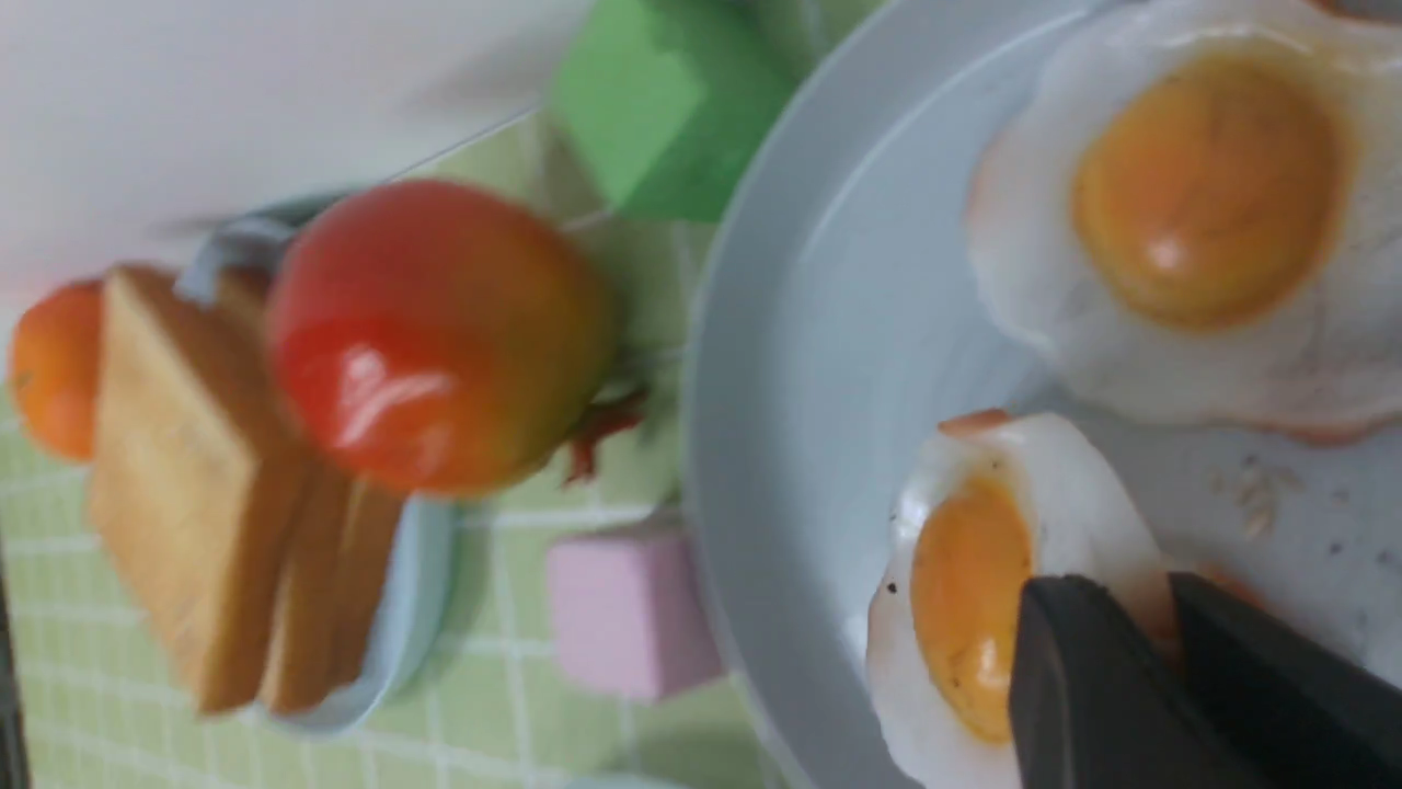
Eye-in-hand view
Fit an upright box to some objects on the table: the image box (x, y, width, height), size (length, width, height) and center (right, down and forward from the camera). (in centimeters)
- pink cube: [547, 512, 177, 189]; [3.9, 3.6, 3.5]; [-1.1, 4.9, 24.5] cm

